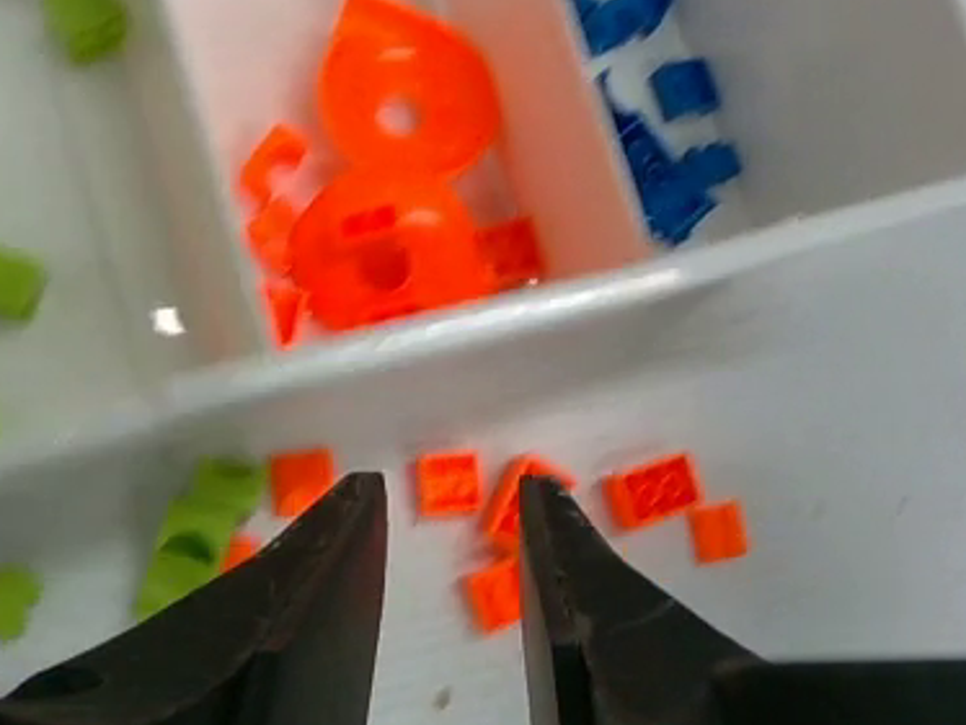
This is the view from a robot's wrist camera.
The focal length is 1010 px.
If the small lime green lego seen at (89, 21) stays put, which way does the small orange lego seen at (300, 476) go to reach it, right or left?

left

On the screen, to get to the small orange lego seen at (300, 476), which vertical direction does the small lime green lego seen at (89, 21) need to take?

down

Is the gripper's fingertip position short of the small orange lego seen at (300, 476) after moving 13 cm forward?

no

